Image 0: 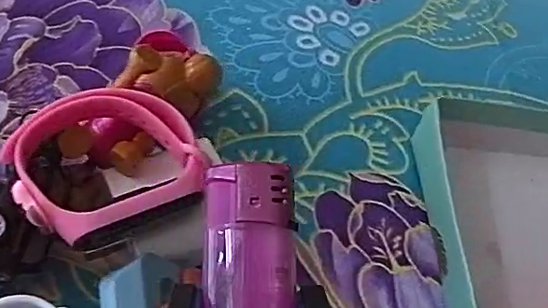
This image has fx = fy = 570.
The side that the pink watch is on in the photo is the left.
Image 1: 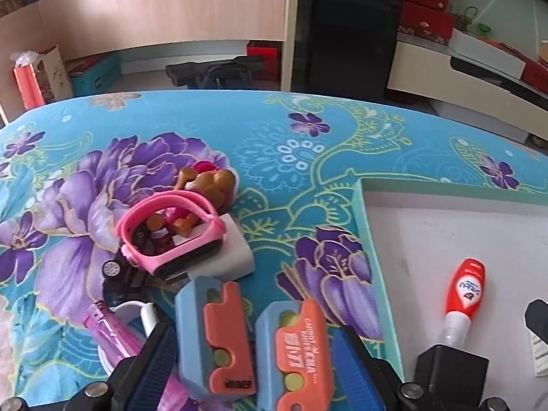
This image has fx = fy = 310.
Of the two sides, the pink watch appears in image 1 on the left.
